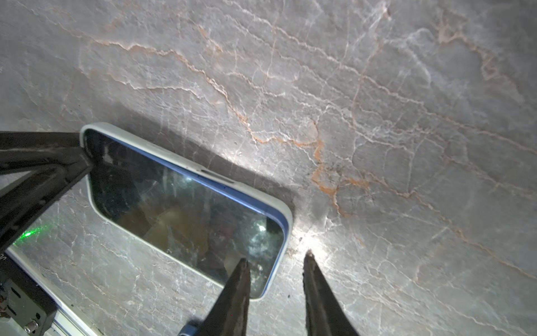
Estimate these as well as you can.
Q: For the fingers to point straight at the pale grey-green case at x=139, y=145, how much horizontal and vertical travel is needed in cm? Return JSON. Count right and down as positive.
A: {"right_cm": -8.4, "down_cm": -4.2}
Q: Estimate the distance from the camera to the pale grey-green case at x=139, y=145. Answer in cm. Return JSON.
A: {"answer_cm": 11.9}
